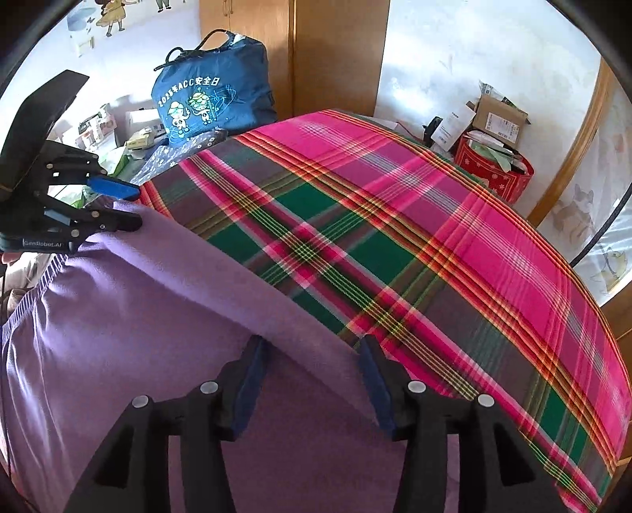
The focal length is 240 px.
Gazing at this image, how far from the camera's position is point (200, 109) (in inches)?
16.64

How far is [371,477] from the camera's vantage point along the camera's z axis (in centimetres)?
8.8

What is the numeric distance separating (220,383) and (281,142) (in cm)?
25.9

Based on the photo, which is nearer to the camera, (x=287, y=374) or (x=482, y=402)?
(x=482, y=402)

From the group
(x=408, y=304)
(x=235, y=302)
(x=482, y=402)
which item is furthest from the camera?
(x=408, y=304)

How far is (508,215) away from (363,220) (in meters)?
0.187

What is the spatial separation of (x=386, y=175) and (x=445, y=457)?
0.766 ft

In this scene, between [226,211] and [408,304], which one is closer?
[408,304]

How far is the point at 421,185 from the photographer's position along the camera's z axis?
0.214 metres

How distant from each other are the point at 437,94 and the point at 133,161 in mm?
1210

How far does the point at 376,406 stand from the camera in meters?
0.081

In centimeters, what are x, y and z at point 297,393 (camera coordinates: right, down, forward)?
(-0.8, 5.8, 11.0)

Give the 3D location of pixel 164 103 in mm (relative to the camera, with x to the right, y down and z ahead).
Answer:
(-362, -420, 392)

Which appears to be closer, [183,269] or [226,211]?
[183,269]

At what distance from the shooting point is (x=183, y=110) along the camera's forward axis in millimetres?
416

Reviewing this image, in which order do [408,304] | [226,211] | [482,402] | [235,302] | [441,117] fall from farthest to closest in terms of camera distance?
1. [441,117]
2. [226,211]
3. [408,304]
4. [235,302]
5. [482,402]

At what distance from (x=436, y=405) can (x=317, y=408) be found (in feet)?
0.204

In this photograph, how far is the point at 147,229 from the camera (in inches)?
6.07

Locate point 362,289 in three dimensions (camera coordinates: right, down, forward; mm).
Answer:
(30, 9, 150)

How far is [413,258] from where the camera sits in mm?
165

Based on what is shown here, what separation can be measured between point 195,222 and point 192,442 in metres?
0.169

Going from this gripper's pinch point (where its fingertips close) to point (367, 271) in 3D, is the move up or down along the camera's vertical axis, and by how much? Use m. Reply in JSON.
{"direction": "up", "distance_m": 0.040}

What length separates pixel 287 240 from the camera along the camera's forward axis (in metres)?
0.169

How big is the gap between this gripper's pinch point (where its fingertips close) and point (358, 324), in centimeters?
2.8

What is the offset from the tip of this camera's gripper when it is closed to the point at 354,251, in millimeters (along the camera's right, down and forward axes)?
(27, -53, 36)

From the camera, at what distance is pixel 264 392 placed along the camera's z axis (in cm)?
11.0

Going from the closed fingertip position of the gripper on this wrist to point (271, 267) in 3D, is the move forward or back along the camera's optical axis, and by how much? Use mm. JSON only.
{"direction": "forward", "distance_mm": 28}
